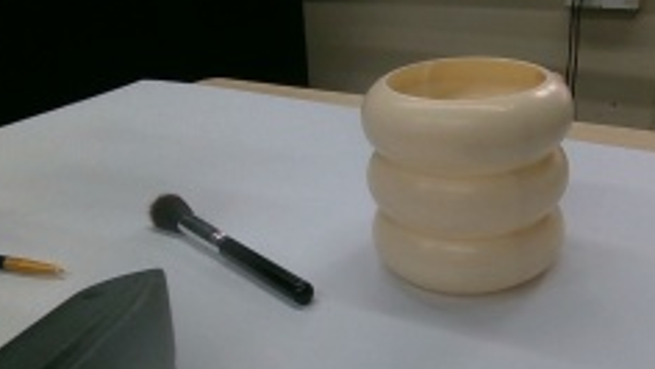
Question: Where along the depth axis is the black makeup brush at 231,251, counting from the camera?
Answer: about 33.5 centimetres

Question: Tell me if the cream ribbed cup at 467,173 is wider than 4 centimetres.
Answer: yes

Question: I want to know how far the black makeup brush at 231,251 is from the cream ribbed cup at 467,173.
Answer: about 14.6 centimetres

